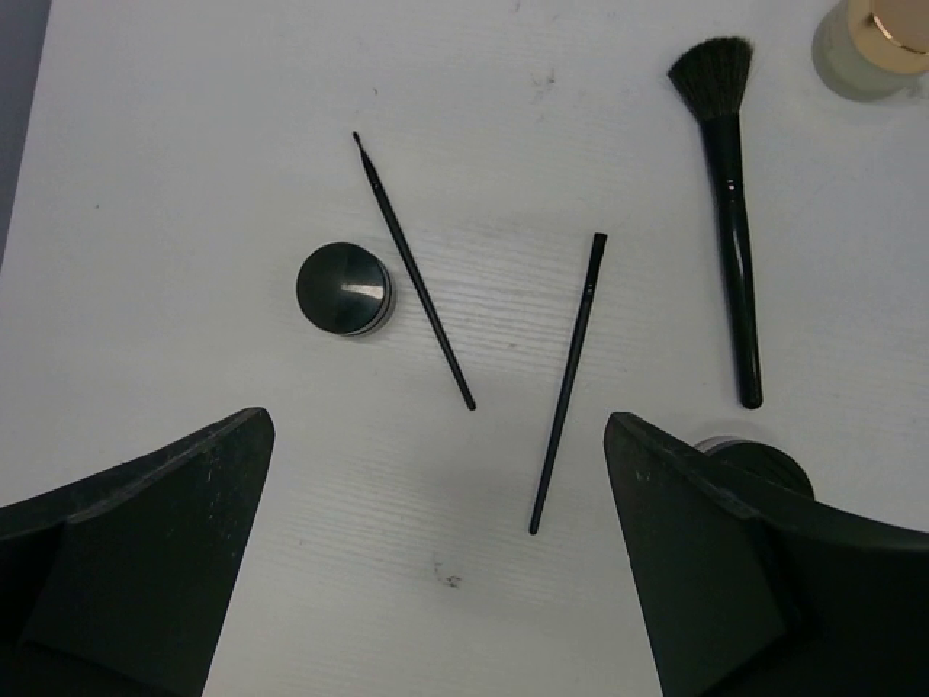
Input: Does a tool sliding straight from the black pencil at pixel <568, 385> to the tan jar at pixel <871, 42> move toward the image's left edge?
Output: no
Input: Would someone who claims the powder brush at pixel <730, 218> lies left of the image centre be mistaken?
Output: yes
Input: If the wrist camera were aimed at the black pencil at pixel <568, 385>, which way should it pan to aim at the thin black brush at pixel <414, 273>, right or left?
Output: left
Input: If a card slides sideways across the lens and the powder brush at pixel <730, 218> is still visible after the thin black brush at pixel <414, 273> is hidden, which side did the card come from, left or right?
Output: left
